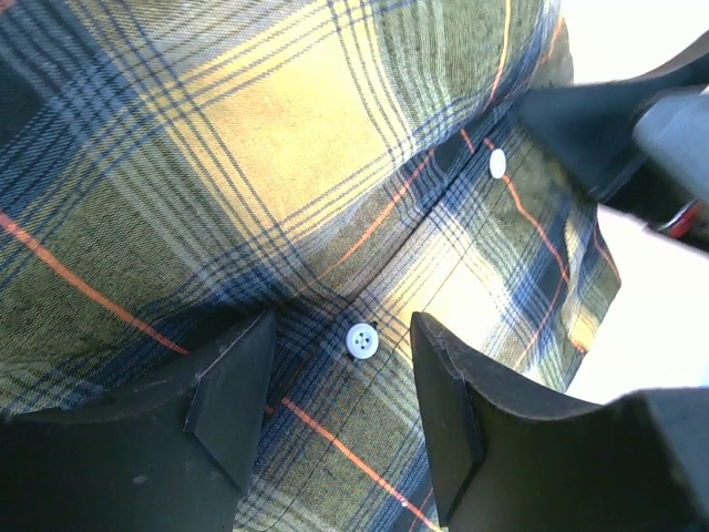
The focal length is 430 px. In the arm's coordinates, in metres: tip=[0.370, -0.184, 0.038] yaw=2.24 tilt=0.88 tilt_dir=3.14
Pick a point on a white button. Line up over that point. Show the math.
White button: at (362, 338)
Spot straight below the gripper: (319, 309)
Offset right in the image ~ 0.016 m
Offset up in the image ~ -0.014 m
Image right, in the arm's axes = (cos(yaw), sin(yaw)) = (cos(2.24), sin(2.24)) = (-0.620, 0.784)
Image up, in the arm's axes = (-sin(yaw), cos(yaw)) = (-0.784, -0.620)
Move = offset right * image right + offset up * image up = 0.016 * (-0.620, 0.784) + (-0.014) * (-0.784, -0.620) = (0.001, 0.021) m
Goal = tip + move = (0.370, -0.184) + (0.001, 0.021) = (0.371, -0.163) m
Distance to move = sqrt(0.001**2 + 0.021**2) = 0.021 m
Lined up to begin with (within 0.02 m)? 0.021 >= 0.02, so no
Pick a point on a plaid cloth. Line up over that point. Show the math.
Plaid cloth: at (217, 161)
Spot straight below the gripper: (319, 309)
Offset right in the image ~ -0.038 m
Offset up in the image ~ 0.053 m
Image right, in the arm's axes = (cos(yaw), sin(yaw)) = (cos(2.24), sin(2.24)) = (-0.620, 0.784)
Image up, in the arm's axes = (-sin(yaw), cos(yaw)) = (-0.784, -0.620)
Move = offset right * image right + offset up * image up = -0.038 * (-0.620, 0.784) + 0.053 * (-0.784, -0.620) = (-0.018, -0.063) m
Goal = tip + move = (0.370, -0.184) + (-0.018, -0.063) = (0.352, -0.247) m
Distance to move = sqrt((-0.018)**2 + (-0.063)**2) = 0.066 m
Lined up to begin with (within 0.02 m)? 0.066 >= 0.02, so no
